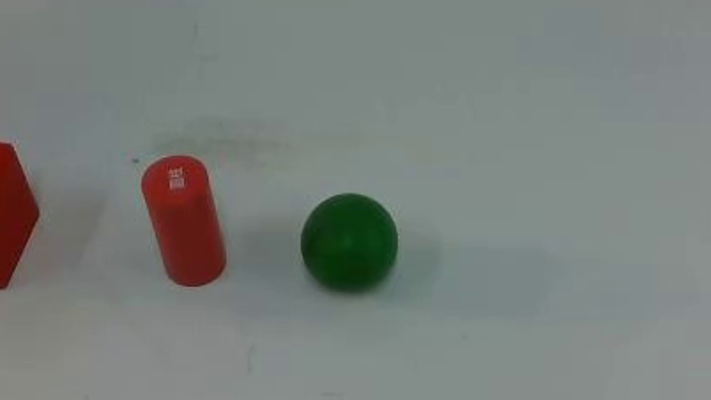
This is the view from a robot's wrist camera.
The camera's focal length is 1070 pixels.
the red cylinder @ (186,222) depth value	46 centimetres
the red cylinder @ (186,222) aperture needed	3 centimetres
